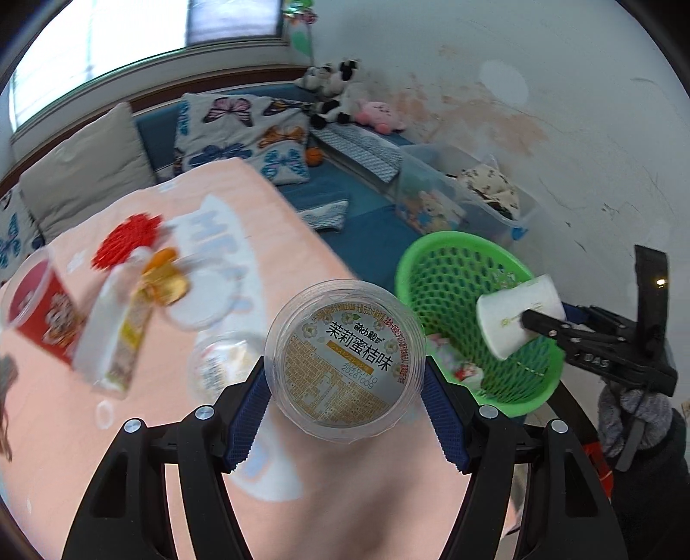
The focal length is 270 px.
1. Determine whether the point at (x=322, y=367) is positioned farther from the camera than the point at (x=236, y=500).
no
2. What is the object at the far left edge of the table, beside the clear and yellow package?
a red cup
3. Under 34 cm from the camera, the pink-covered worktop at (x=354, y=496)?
yes
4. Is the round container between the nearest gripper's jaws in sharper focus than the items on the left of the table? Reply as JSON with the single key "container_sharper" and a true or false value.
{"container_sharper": true}
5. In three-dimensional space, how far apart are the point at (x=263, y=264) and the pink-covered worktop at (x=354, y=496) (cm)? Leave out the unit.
24.9
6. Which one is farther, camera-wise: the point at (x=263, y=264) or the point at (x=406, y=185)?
point at (x=406, y=185)
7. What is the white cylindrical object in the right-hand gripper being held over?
a green basket
